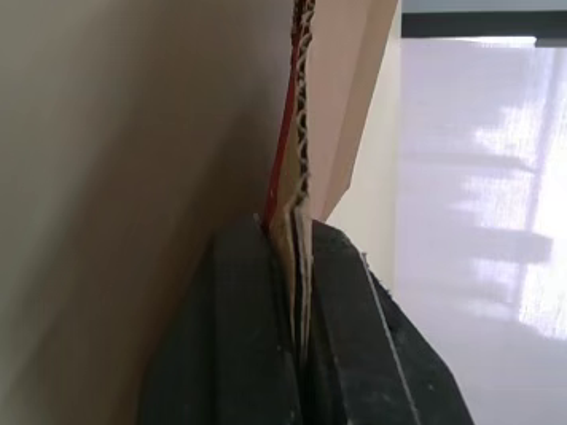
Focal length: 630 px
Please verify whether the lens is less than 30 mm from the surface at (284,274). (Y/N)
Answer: N
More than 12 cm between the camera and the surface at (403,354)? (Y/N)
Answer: N
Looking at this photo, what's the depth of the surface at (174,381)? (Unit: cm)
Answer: 6.2 cm from the camera.
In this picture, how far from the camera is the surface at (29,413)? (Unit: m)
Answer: The camera is 0.080 m from the surface at (29,413).
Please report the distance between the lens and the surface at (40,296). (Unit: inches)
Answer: Approximately 3.2 in.
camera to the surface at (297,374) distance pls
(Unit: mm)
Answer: Roughly 67 mm from the viewpoint.
